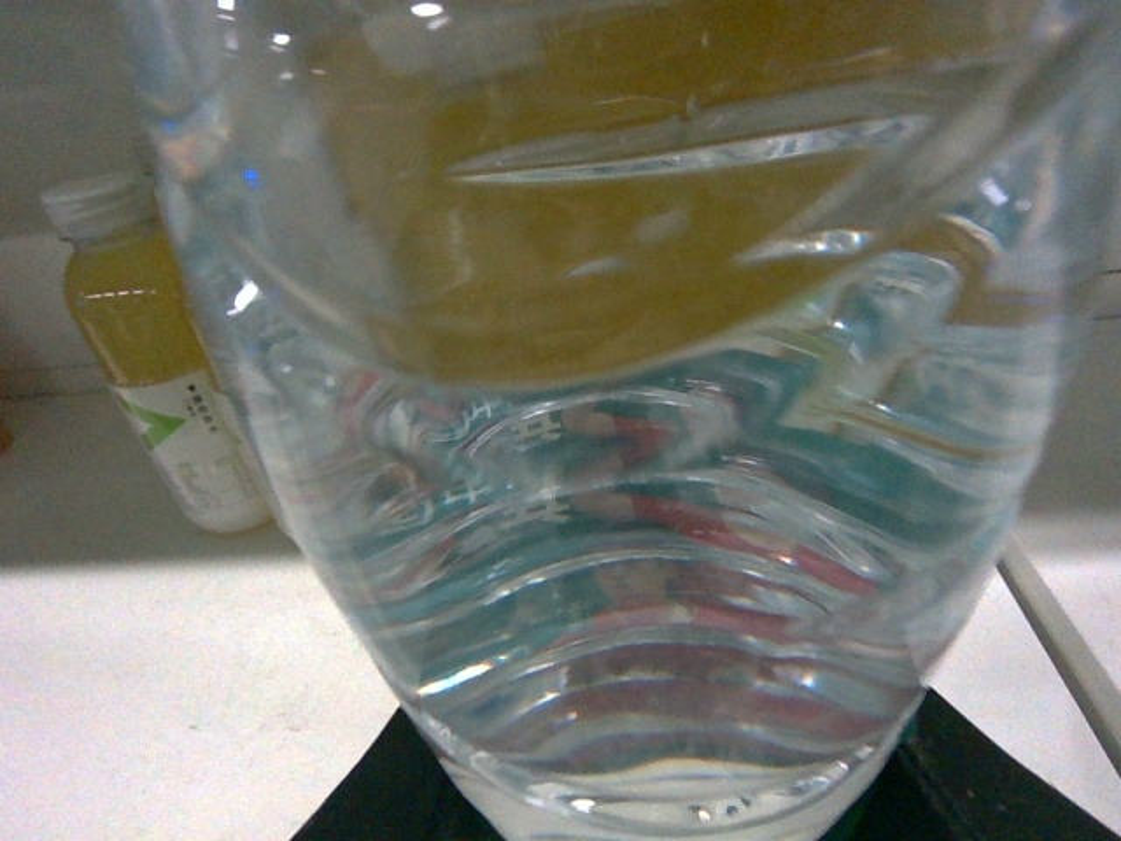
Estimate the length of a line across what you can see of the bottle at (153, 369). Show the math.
Physical span ~ 17.6 cm
Opposite edges: (84, 180), (213, 532)
Apparent span = sqrt((213 - 84)**2 + (532 - 180)**2) = 375 px
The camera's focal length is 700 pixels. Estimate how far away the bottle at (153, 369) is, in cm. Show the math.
Distance from the camera = focal length * physical span / apparent span = 700 * 17.6 / 375 = 32.9 cm
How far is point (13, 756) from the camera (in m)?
0.278
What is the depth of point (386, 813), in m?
0.061
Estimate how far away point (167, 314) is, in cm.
31.4
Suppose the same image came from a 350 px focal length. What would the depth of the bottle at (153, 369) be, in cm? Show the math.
Distance from the camera = focal length * physical span / apparent span = 350 * 17.6 / 375 = 16.4 cm
